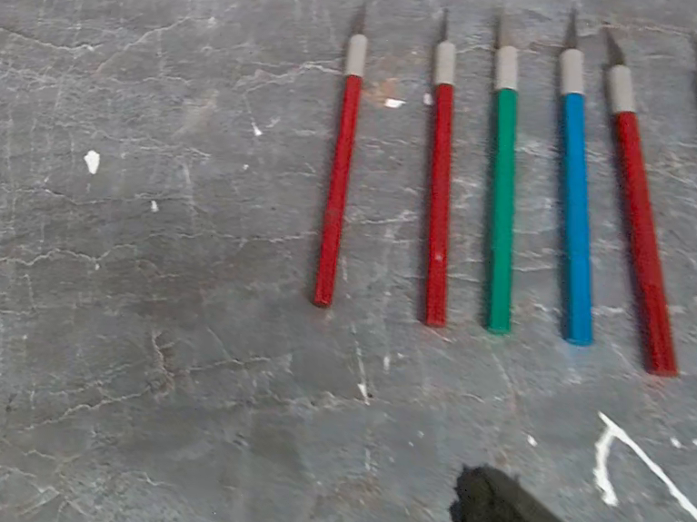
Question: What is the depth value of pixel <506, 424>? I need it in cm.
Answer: 23.4

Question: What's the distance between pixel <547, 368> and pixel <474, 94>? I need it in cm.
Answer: 10.4

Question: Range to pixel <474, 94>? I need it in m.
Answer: 0.276

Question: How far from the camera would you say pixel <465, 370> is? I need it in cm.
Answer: 23.8

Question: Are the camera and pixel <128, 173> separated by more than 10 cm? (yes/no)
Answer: Yes

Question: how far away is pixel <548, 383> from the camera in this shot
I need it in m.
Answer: 0.242

